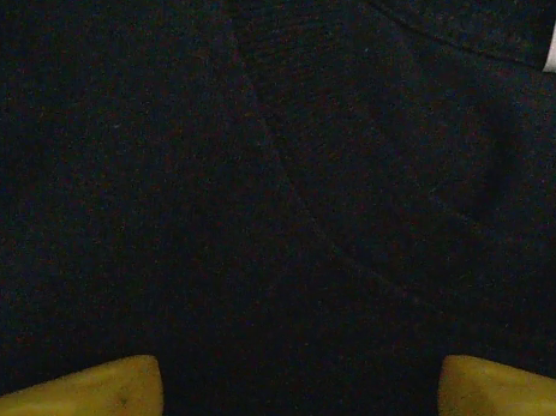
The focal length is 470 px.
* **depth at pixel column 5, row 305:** 8.9 cm
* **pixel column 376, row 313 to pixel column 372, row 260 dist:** 1.1 cm
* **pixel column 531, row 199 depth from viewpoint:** 9.7 cm
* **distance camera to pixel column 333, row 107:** 9.5 cm
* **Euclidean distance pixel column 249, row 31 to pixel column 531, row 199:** 6.7 cm
